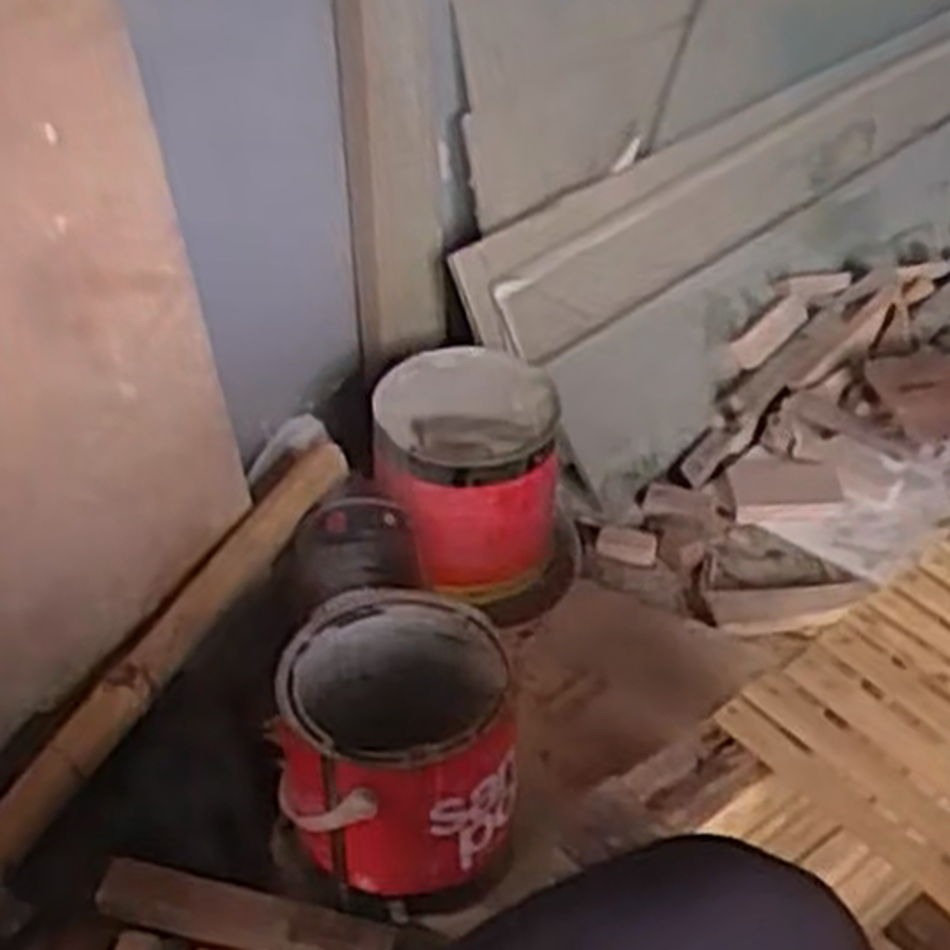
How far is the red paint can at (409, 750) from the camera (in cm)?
94.1
